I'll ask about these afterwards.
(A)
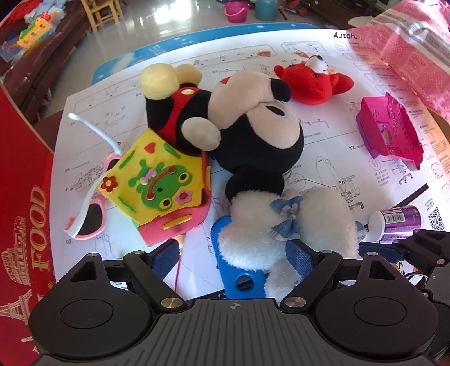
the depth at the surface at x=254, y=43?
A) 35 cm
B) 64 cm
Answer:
A
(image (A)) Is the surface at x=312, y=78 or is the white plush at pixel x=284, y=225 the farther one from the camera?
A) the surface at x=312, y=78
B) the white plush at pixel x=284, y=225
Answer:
A
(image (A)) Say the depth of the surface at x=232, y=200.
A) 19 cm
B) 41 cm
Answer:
A
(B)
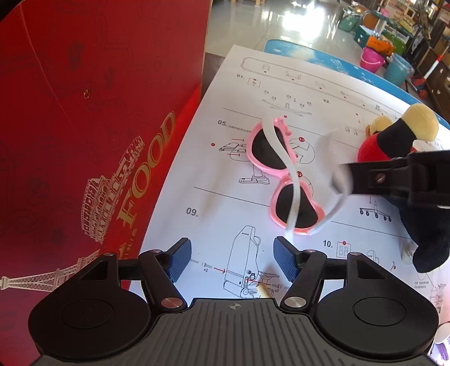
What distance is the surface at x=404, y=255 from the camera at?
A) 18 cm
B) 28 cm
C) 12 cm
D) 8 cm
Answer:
A
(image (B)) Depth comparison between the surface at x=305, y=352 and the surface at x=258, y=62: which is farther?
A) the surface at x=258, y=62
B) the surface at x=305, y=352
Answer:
A
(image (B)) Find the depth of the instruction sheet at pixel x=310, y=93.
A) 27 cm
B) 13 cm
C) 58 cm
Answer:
A
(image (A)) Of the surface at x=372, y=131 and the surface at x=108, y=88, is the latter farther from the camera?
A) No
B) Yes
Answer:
B
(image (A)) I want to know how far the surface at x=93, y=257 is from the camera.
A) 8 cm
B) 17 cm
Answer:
A
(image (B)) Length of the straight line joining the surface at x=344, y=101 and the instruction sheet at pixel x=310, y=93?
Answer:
6 cm
